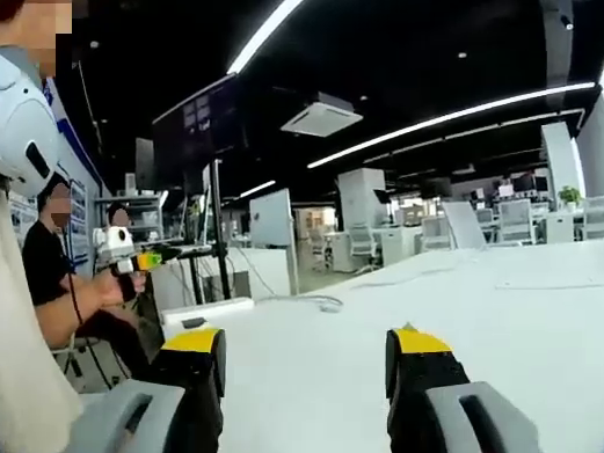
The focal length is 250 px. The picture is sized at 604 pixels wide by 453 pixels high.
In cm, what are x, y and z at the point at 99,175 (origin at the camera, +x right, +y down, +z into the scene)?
(-450.5, -109.9, 393.8)

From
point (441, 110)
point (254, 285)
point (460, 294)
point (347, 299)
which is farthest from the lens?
point (441, 110)

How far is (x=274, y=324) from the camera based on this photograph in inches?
17.26

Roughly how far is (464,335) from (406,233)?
3.58m

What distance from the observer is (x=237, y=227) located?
5.18m

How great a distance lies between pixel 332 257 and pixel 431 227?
2.03 m

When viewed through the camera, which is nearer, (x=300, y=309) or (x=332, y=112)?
(x=300, y=309)

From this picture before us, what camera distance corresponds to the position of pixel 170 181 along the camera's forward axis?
130.0cm

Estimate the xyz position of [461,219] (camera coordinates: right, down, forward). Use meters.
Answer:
(1.017, -0.040, 1.315)

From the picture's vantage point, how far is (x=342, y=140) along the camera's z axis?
480.8 centimetres

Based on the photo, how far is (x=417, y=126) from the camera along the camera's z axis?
3.77m

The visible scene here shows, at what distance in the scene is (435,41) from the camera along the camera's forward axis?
73.44 inches

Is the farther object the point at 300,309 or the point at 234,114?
the point at 234,114

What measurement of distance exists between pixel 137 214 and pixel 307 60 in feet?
13.34

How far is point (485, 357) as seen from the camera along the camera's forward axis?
0.20 meters

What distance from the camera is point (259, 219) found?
10.032 ft

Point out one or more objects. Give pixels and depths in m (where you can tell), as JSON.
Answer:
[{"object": "seated person", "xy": [51, 276]}, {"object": "white table", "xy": [515, 334]}, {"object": "white power strip", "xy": [209, 312], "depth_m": 0.503}, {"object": "stand", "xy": [217, 218], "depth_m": 1.077}]

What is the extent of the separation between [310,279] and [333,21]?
3.82 m
